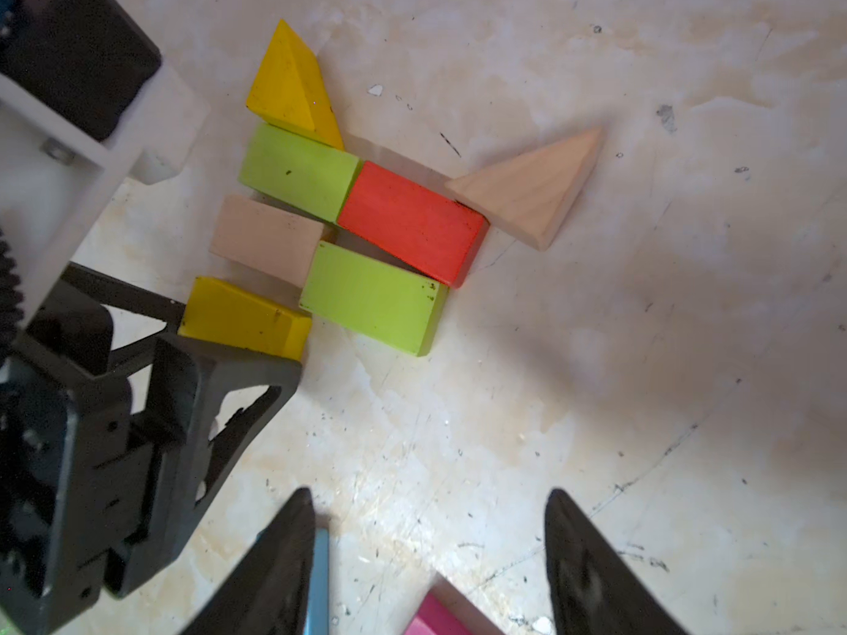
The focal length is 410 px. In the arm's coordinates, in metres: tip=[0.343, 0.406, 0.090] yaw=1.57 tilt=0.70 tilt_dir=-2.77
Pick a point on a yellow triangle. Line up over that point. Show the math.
Yellow triangle: at (292, 87)
Spot straight below the gripper: (478, 451)
Error right in the picture ~ -0.074 m
Error up in the picture ~ 0.144 m
Picture right, in the arm's axes = (cos(yaw), sin(yaw)) = (cos(1.57), sin(1.57)) = (0.001, 1.000)
Picture up, in the arm's axes = (-sin(yaw), cos(yaw)) = (-1.000, 0.001)
Move = error right * picture right + error up * picture up = -0.074 * (0.001, 1.000) + 0.144 * (-1.000, 0.001) = (-0.144, -0.074) m
Target = tip + move = (0.343, 0.406) + (-0.144, -0.074) = (0.199, 0.332) m
Distance to move = sqrt((-0.144)**2 + (-0.074)**2) = 0.162 m
Already lined up (within 0.02 m)? 0.162 >= 0.02, so no
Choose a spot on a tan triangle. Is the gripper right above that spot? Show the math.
Tan triangle: at (536, 182)
Spot straight below the gripper: (478, 451)
Error right in the picture ~ 0.028 m
Error up in the picture ~ 0.091 m
Picture right, in the arm's axes = (cos(yaw), sin(yaw)) = (cos(1.57), sin(1.57)) = (0.001, 1.000)
Picture up, in the arm's axes = (-sin(yaw), cos(yaw)) = (-1.000, 0.001)
Move = error right * picture right + error up * picture up = 0.028 * (0.001, 1.000) + 0.091 * (-1.000, 0.001) = (-0.091, 0.028) m
Target = tip + move = (0.343, 0.406) + (-0.091, 0.028) = (0.252, 0.434) m
Distance to move = sqrt((-0.091)**2 + 0.028**2) = 0.095 m
Lined up (within 0.02 m)? 0.095 >= 0.02, so no
